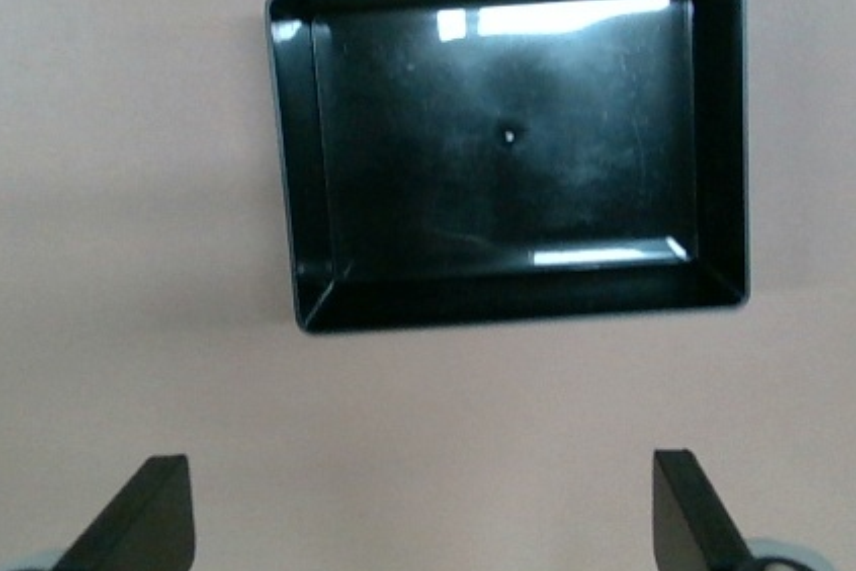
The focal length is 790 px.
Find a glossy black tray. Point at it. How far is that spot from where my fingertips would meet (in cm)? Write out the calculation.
Where the fingertips would meet: at (423, 464), depth ≈ 16.4 cm
Glossy black tray: at (512, 146), depth ≈ 62.7 cm
Forward = object depth − fingertip depth = 62.7 − 16.4 = 46.3 cm
Right of the fingertips ≈ 4.1 cm
Down from the fingertips ≈ -8.6 cm
Straight-line distance = √(forward² + right² + down²) = √(46.3² + 4.1² + (-8.6)²) = 47.3 cm
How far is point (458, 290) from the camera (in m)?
0.62
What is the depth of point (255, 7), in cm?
61.3
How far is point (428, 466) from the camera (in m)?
0.67
